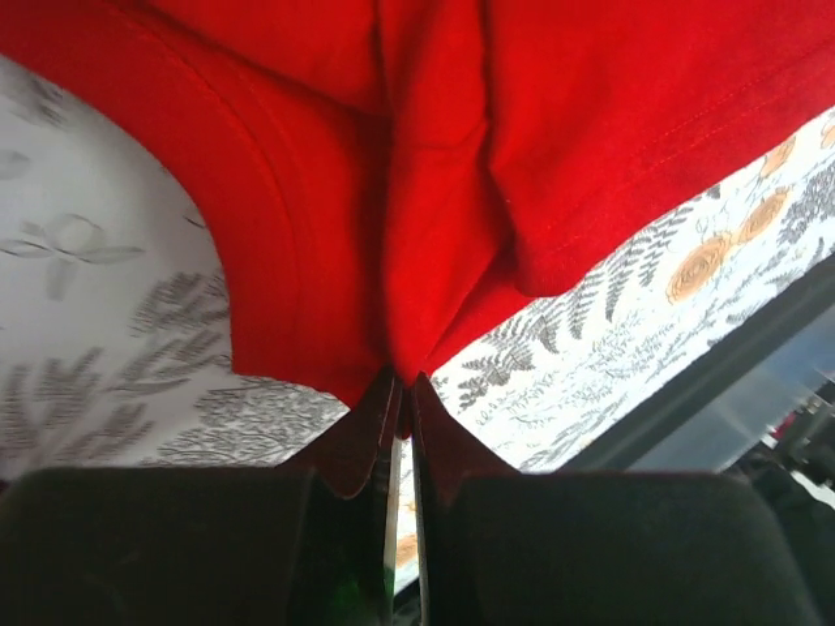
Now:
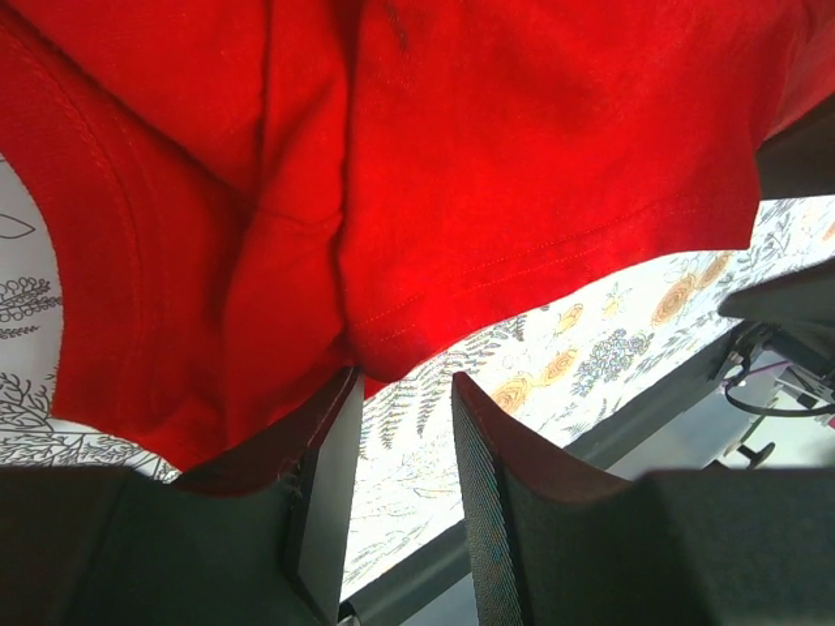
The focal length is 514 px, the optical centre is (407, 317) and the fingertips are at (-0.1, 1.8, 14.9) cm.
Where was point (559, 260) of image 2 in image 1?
[767, 101]
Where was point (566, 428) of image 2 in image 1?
[772, 280]
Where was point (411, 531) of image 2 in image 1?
[606, 409]
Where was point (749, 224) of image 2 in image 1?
out of view
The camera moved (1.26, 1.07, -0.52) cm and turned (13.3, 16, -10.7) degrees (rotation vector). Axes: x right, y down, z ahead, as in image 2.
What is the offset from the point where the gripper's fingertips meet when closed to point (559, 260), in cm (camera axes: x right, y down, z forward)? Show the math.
In image 1: (767, 101)
Lens distortion: too large to triangulate
Depth by eye ≈ 16.6 cm
Right of the camera = (x - centre x) × depth / focal length = (559 - 407) × 16.6 / 514 = 4.9 cm
Down from the camera = (y - centre y) × depth / focal length = (260 - 317) × 16.6 / 514 = -1.8 cm
From the fingertips = (right, down, depth) - fingertips = (4.9, -1.8, 16.6) - (-0.1, 1.8, 14.9) = (5.0, -3.6, 1.7) cm
Between the fingers? no
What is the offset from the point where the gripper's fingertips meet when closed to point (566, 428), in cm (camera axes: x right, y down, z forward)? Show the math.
In image 1: (772, 280)
Lens distortion: small, but the parallax is too slight for a reliable depth
Depth by eye ≈ 36.1 cm
Right of the camera = (x - centre x) × depth / focal length = (566 - 407) × 36.1 / 514 = 11.2 cm
Down from the camera = (y - centre y) × depth / focal length = (428 - 317) × 36.1 / 514 = 7.8 cm
From the fingertips = (right, down, depth) - fingertips = (11.2, 7.8, 36.1) - (-0.1, 1.8, 14.9) = (11.3, 6.0, 21.2) cm
Between the fingers? no
